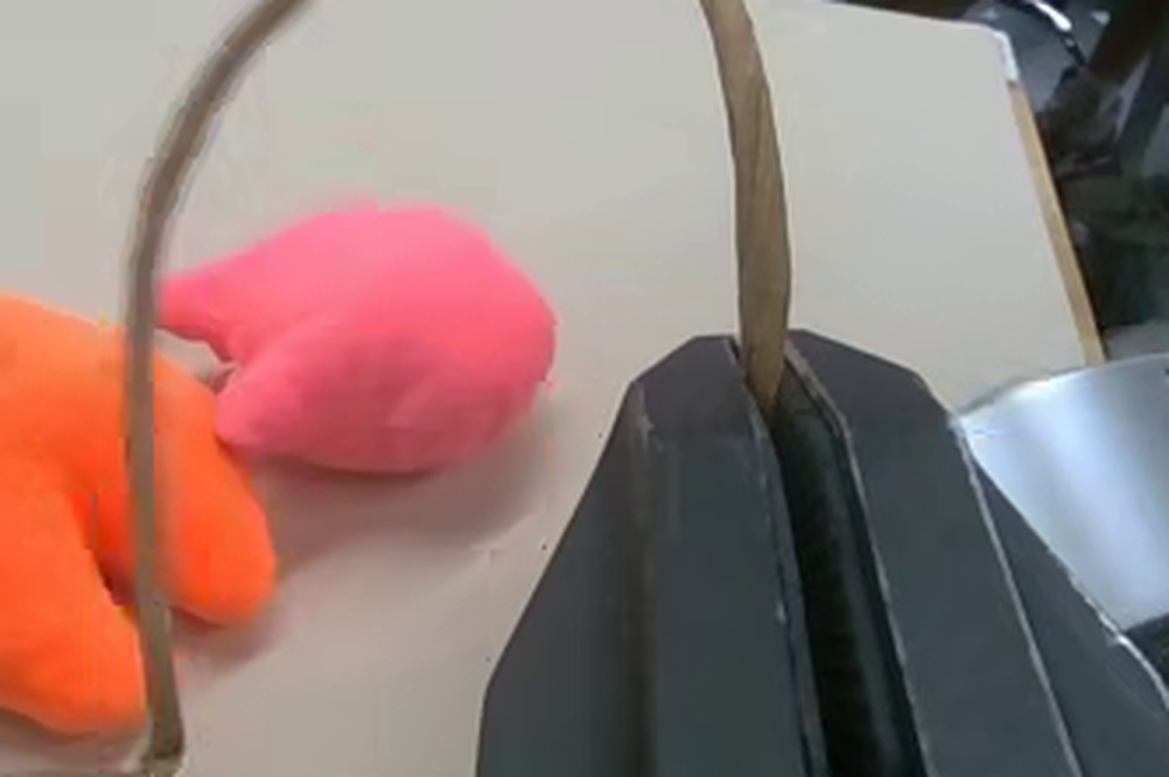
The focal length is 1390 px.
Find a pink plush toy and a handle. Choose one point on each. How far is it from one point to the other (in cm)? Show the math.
Pink plush toy: at (386, 341), depth ≈ 34.6 cm
Handle: at (768, 341), depth ≈ 8.9 cm
Difference across the image ≈ 6.1 cm
Depth difference = 34.6 - 8.9 = 25.7 cm
Straight-line distance = √(difference across the image² + depth difference²) = √(6.1² + 25.7²) = 26.4 cm
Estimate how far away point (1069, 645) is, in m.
0.066
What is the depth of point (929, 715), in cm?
6.1
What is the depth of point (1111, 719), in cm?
6.3
